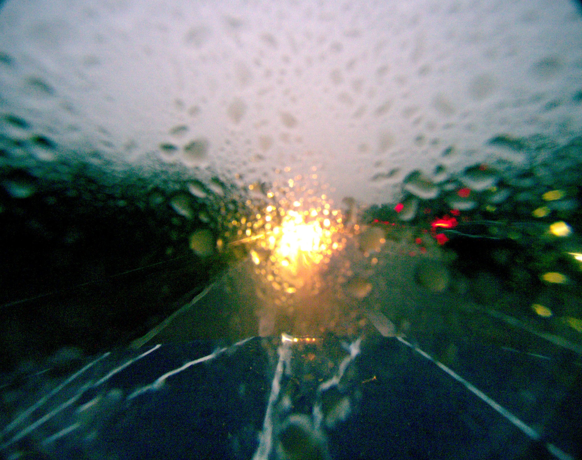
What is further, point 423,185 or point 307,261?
point 423,185

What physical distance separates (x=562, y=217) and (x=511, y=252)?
133 feet

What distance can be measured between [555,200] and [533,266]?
47708 millimetres

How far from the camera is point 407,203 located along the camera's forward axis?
64.7 m

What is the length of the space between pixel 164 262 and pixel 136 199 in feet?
25.0

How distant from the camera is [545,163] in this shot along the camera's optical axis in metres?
38.7

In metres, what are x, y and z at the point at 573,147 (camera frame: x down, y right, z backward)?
(-12.89, 44.23, -34.41)

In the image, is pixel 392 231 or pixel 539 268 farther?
pixel 392 231

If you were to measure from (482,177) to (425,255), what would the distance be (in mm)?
42292

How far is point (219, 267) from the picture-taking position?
8.72 metres

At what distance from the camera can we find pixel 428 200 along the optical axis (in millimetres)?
61536

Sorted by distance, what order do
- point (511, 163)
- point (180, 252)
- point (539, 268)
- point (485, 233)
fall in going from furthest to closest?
1. point (511, 163)
2. point (180, 252)
3. point (485, 233)
4. point (539, 268)

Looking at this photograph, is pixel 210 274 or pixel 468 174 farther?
pixel 468 174

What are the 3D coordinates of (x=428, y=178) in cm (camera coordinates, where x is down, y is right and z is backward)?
(-1504, 3985, -6327)

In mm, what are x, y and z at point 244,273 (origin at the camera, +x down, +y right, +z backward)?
(1566, -1682, -7804)

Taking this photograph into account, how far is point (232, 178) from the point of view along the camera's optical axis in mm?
53341

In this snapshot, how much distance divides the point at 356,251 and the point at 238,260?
22.6 ft

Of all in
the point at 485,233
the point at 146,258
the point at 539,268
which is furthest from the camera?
the point at 146,258

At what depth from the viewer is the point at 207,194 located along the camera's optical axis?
2105 centimetres

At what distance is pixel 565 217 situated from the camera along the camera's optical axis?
32724mm

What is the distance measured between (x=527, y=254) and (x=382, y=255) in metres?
4.96

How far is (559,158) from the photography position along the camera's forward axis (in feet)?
124

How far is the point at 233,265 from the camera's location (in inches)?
368
